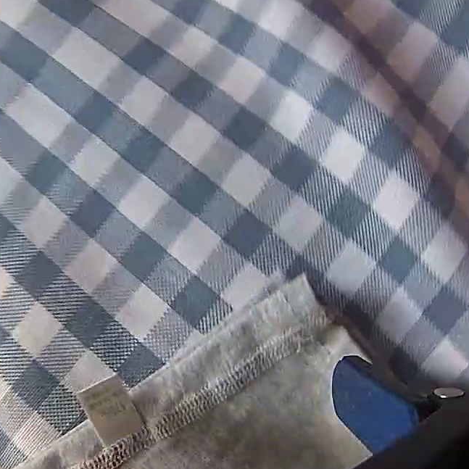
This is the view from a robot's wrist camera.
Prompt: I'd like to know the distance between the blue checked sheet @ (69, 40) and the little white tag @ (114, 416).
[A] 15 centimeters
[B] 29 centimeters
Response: A

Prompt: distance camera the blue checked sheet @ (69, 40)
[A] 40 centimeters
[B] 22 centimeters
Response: B

